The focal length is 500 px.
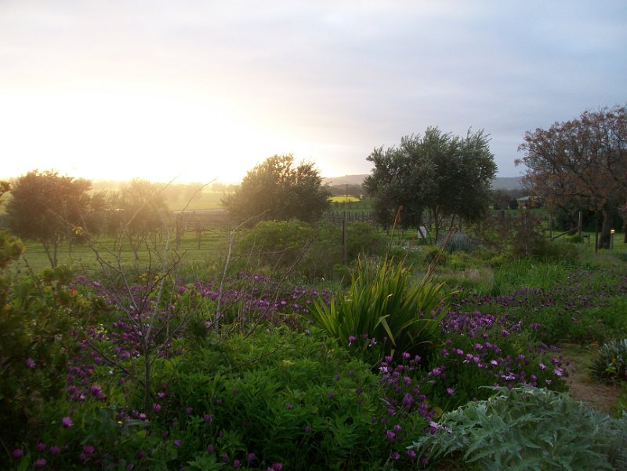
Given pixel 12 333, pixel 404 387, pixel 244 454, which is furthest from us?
pixel 404 387

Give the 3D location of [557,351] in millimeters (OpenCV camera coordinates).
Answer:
(2415, 1143, 4949)

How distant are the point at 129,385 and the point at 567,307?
21.1 feet

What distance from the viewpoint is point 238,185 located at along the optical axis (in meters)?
26.2

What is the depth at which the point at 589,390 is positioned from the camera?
4832 mm

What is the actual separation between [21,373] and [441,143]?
2568 centimetres

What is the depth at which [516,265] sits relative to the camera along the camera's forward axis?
1225cm

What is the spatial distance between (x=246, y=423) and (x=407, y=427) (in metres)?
1.01

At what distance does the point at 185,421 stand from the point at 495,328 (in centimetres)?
354

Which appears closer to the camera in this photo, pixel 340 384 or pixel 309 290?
pixel 340 384

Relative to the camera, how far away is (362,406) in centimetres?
293

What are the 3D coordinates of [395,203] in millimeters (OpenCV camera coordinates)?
(4148, -1608, 25344)

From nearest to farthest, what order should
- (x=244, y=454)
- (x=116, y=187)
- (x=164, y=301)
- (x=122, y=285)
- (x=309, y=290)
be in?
(x=244, y=454) → (x=164, y=301) → (x=309, y=290) → (x=122, y=285) → (x=116, y=187)

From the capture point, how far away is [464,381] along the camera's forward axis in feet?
12.9

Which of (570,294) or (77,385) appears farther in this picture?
(570,294)

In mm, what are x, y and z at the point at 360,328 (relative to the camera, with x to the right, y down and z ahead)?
(454, 890, 4793)

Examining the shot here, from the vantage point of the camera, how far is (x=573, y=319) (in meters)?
6.74

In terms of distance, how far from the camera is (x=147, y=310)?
5008 mm

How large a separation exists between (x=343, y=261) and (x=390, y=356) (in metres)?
7.66

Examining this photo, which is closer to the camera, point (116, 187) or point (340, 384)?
point (340, 384)

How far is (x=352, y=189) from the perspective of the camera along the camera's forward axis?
233ft

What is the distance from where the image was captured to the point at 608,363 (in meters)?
5.10

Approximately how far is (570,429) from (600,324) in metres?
4.64
